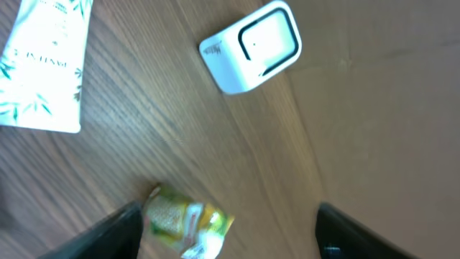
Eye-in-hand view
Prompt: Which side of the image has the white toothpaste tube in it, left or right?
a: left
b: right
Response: a

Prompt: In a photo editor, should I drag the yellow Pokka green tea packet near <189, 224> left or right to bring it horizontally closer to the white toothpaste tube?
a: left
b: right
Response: a

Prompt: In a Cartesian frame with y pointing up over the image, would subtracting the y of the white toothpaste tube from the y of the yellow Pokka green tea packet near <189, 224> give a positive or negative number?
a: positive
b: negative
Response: b

